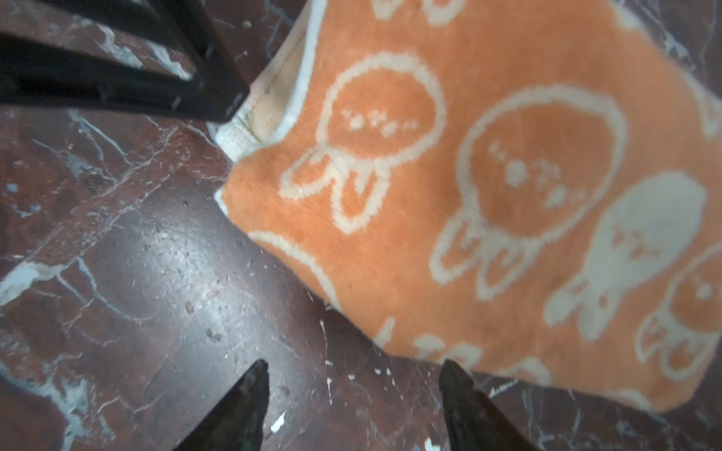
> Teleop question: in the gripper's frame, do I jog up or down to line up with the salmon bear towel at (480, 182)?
up
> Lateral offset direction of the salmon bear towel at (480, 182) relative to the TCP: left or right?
right
